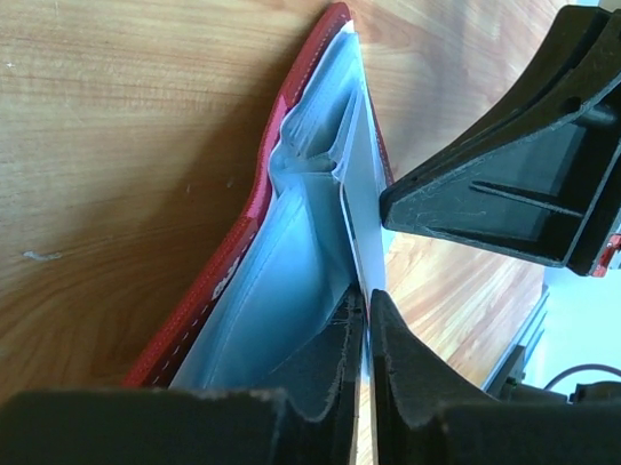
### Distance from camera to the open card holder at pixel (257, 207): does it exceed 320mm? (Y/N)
N

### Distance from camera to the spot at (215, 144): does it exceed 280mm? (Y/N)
N

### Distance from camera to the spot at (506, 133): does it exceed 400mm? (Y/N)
N

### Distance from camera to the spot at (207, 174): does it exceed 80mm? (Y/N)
Y

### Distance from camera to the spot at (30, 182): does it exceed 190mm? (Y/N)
N

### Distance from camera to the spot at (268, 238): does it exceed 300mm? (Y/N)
N

